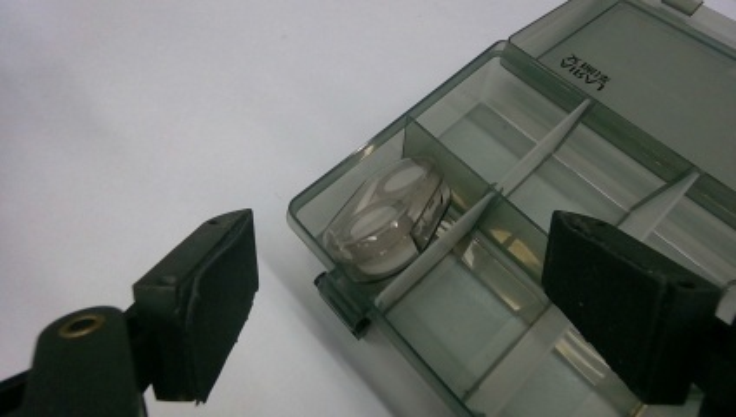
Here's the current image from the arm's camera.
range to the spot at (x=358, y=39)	24 cm.
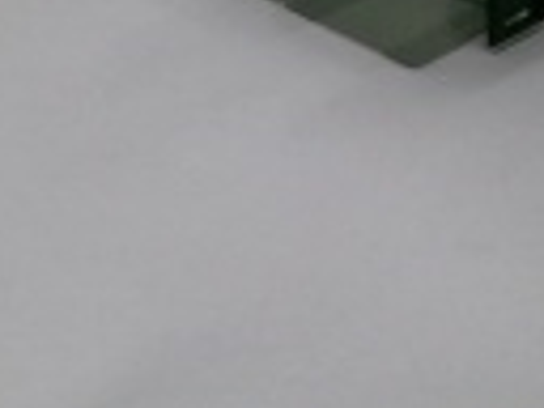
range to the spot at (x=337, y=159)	25 cm.
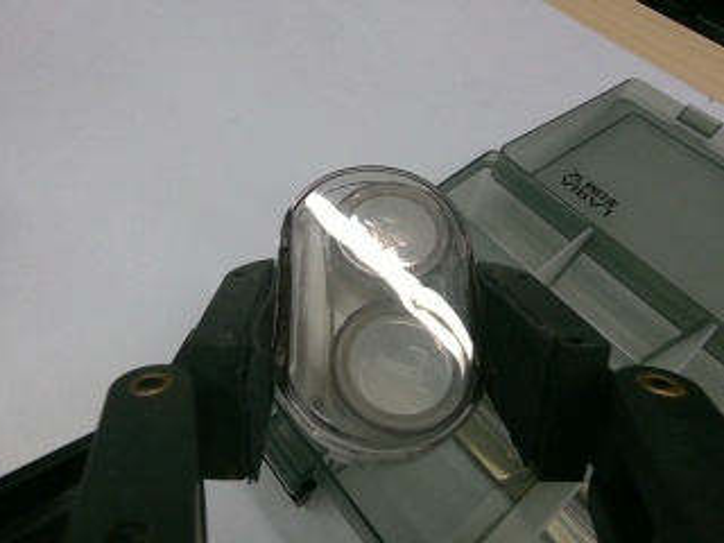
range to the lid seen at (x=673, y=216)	24 cm.
